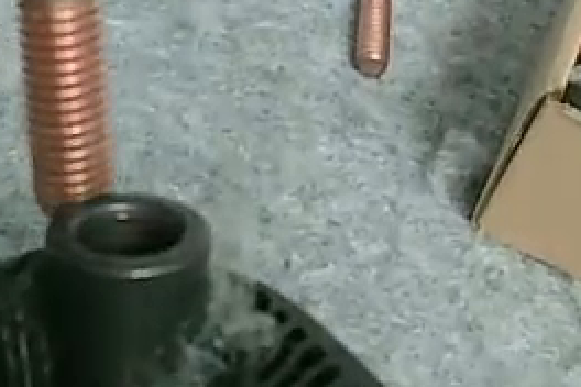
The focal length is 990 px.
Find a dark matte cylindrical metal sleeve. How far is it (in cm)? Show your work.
Position in the image: (124, 269)
Endpoints: (50, 359), (189, 364)
Size in pixels = sqrt((189 - 50)^2 + (364 - 359)^2) = 139 px
Real size ≈ 1.5 cm
Distance = focal length * real size / size in pixels = 990 * 1.5 / 139 = 10.7 cm
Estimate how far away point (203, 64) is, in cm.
27.8
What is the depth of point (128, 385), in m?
0.105
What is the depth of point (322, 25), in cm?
29.9
